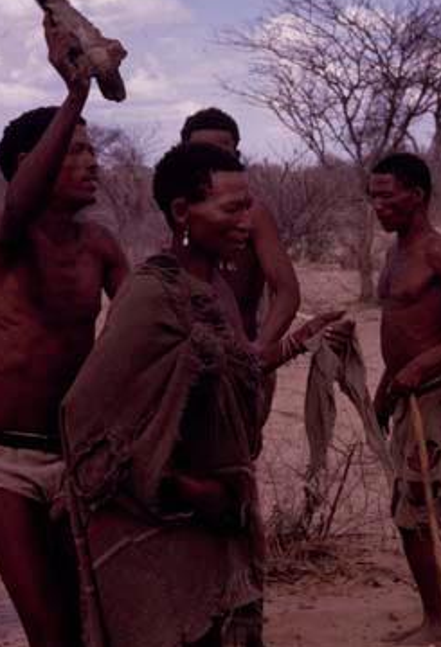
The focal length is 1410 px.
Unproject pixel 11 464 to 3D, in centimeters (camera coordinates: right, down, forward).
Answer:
(-46, 31, 308)

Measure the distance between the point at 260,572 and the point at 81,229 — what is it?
889 mm

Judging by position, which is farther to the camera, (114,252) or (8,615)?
(8,615)

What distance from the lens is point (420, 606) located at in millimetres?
5341

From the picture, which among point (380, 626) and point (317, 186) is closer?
point (380, 626)

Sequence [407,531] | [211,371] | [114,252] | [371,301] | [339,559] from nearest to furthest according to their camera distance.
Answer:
[211,371] < [114,252] < [407,531] < [339,559] < [371,301]

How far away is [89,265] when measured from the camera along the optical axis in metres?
3.21

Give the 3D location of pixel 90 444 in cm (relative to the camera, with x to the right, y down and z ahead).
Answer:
(-25, 24, 273)

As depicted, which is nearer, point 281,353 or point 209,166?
point 209,166

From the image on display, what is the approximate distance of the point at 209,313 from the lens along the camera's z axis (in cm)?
281

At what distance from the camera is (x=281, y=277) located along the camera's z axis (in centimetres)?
397

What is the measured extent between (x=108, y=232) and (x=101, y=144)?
23354mm

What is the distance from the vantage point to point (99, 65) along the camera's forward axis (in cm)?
284

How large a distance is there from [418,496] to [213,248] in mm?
2145

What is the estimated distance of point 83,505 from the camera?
2781 millimetres

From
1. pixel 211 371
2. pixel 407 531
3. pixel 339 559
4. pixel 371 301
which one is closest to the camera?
pixel 211 371

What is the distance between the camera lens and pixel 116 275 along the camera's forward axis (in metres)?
3.28

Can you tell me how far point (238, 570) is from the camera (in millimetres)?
2867

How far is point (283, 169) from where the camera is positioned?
57.9 ft

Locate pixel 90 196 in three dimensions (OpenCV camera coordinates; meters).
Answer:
(-0.29, -0.28, 3.11)

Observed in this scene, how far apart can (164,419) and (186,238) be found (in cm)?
42

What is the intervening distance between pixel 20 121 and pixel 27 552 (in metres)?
0.97

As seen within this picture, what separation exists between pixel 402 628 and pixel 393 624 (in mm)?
51
